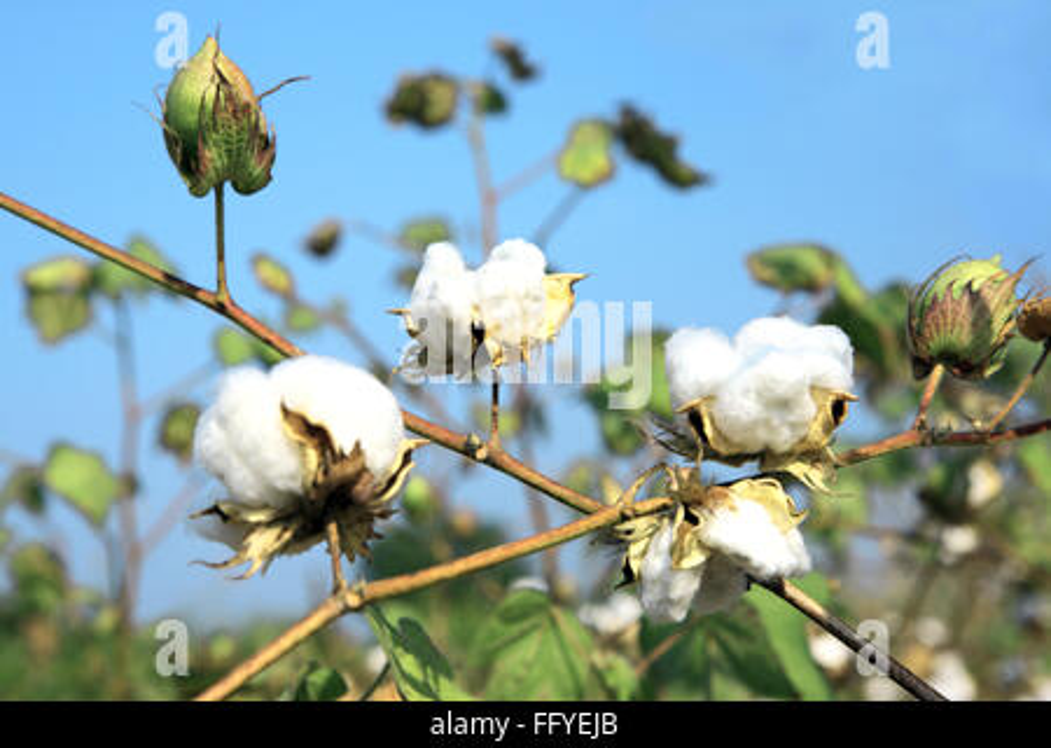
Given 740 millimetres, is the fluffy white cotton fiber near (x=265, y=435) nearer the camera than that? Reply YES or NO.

YES.

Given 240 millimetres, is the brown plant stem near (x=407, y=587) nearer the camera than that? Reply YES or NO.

NO.

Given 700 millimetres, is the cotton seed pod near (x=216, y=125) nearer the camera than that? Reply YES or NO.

YES.

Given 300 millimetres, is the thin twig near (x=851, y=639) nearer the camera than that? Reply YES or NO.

NO.

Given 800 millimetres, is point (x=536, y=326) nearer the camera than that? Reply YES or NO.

YES.

